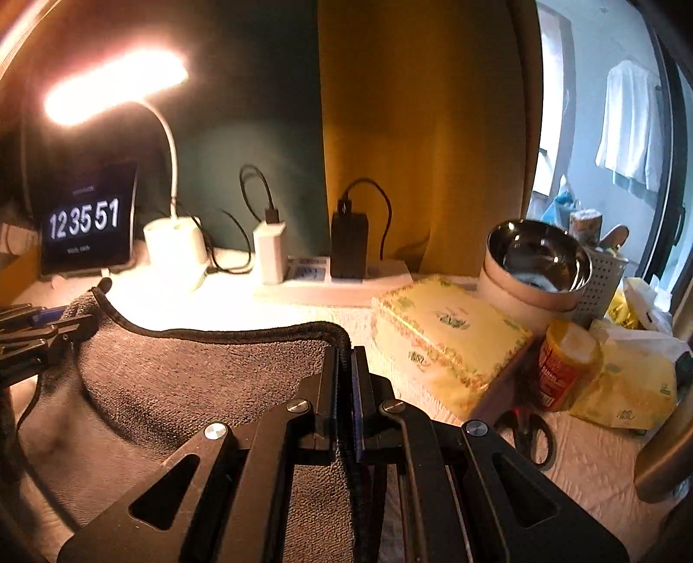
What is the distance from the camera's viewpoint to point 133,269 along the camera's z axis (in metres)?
0.32

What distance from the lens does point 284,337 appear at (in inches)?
5.78

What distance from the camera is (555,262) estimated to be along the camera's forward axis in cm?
21.1

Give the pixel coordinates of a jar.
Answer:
(568, 360)

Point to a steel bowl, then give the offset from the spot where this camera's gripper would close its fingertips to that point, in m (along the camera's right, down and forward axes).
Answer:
(537, 264), offset (0.195, -0.055, 0.088)

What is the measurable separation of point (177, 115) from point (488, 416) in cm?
48.3

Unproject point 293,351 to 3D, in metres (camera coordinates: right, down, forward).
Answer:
(-0.028, 0.037, 0.141)

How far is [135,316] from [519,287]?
0.39 meters

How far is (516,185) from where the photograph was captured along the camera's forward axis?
25.3 cm

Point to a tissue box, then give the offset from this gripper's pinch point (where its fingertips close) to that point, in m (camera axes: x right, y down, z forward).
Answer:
[451,329], offset (0.079, -0.002, 0.057)

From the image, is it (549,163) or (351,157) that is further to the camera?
(549,163)

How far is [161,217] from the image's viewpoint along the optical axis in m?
0.35

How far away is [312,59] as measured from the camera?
0.22 meters

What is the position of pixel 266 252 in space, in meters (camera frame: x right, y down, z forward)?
(-0.078, -0.031, 0.262)

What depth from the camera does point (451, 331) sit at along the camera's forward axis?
18.5 cm

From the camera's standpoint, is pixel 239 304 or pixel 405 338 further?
pixel 239 304

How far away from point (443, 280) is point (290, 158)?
0.723ft

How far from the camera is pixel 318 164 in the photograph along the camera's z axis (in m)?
0.30

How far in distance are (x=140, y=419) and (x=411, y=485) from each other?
0.16 metres

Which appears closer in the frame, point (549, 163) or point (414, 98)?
point (414, 98)
